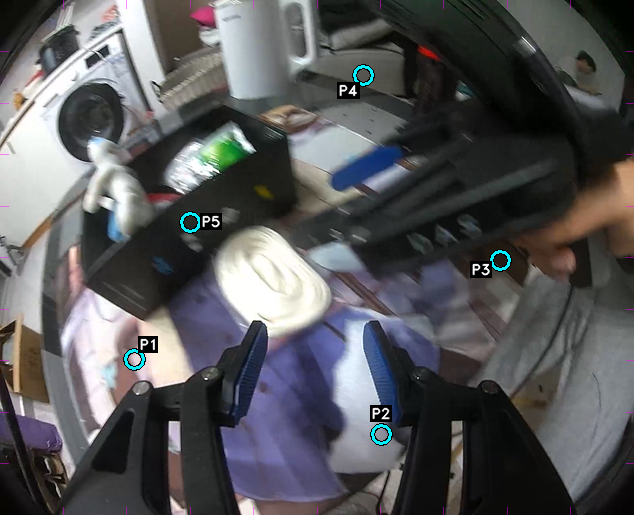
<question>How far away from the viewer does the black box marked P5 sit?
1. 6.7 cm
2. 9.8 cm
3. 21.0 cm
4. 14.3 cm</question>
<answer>4.</answer>
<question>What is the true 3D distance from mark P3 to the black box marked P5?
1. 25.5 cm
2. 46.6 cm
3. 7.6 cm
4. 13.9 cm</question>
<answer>1.</answer>
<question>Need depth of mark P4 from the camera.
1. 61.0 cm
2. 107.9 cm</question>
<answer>2.</answer>
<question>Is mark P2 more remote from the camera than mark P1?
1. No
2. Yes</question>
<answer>1.</answer>
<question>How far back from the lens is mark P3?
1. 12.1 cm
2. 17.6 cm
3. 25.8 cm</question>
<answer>2.</answer>
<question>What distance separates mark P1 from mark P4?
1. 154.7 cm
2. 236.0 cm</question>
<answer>1.</answer>
